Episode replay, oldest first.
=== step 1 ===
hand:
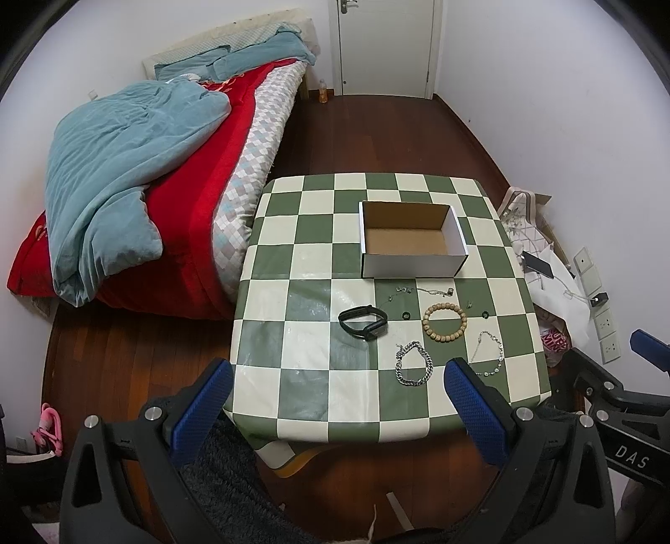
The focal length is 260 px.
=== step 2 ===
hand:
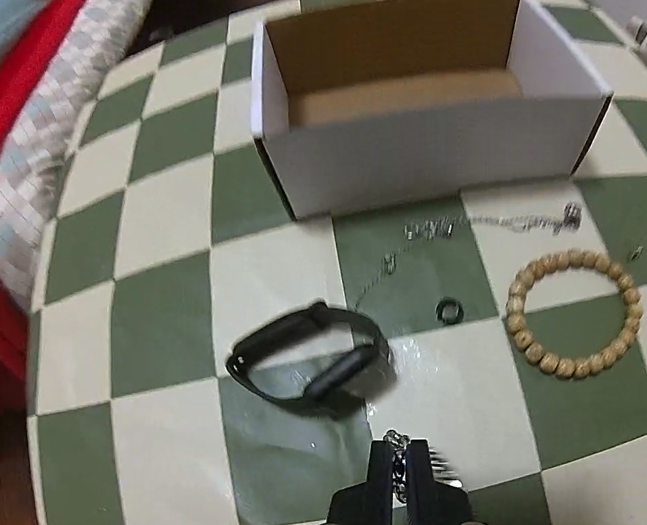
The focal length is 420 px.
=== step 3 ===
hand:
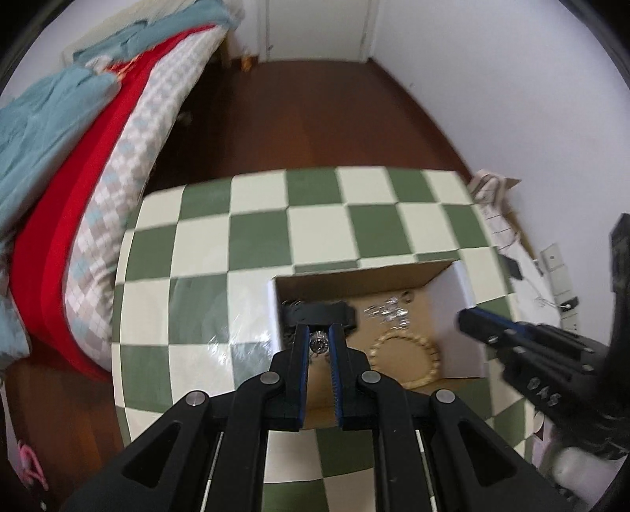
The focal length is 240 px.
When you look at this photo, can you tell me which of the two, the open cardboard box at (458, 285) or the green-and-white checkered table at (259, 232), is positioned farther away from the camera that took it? I think the green-and-white checkered table.
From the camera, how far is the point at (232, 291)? 24.8 centimetres.
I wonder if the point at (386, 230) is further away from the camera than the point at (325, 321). yes
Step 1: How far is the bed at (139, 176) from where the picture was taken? Roughly 46.4 centimetres from the viewpoint.
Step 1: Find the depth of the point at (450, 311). It's 40.6 centimetres away.
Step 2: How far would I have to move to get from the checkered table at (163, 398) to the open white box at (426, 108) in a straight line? ~19.5 centimetres
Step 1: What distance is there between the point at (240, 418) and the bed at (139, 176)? I get 61.0 centimetres.
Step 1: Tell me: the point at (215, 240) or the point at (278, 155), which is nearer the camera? The point at (215, 240) is in front.
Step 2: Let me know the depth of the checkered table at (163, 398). I'd say 20.6 centimetres.
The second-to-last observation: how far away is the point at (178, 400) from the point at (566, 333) Around 20.5 centimetres.
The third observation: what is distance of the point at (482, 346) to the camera I'd estimate 17.0 centimetres.
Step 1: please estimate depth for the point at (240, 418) Roughly 33.2 centimetres from the viewpoint.
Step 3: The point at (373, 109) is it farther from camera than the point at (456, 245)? yes
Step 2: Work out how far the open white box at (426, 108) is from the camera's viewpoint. About 17.3 centimetres from the camera.
